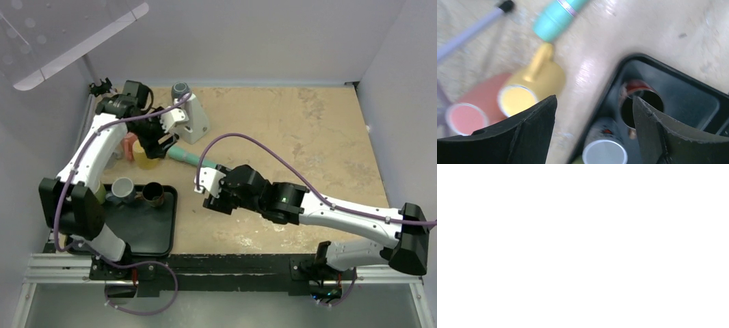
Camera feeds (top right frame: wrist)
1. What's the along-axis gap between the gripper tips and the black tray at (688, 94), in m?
It's 0.101m.
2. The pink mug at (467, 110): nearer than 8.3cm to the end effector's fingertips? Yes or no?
No.
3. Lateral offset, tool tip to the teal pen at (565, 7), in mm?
Roughly 49mm to the left for the teal pen at (565, 7).
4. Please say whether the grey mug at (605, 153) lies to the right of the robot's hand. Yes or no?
Yes.
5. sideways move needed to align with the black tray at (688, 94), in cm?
Roughly 17.5cm to the right for the black tray at (688, 94).
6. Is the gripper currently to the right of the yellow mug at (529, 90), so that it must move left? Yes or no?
Yes.
